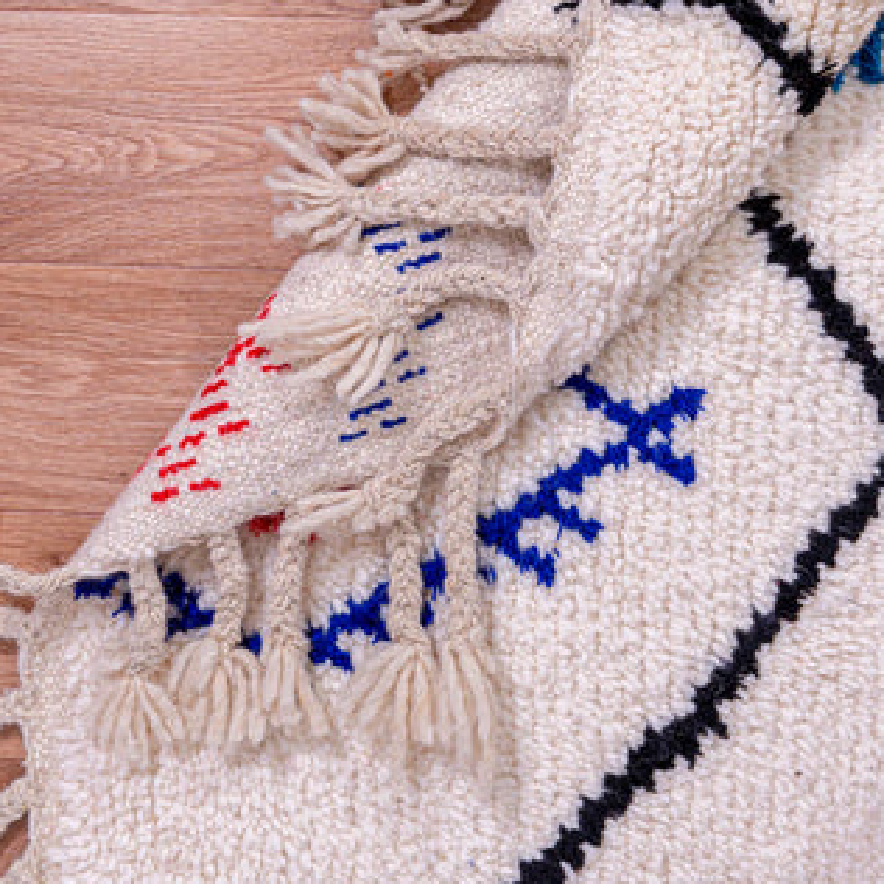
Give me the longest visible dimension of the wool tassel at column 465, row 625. Taking its longest dimension, the wool tassel at column 465, row 625 measures about 0.120 m.
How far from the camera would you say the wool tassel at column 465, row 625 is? The estimated depth of the wool tassel at column 465, row 625 from the camera is 0.587 m.
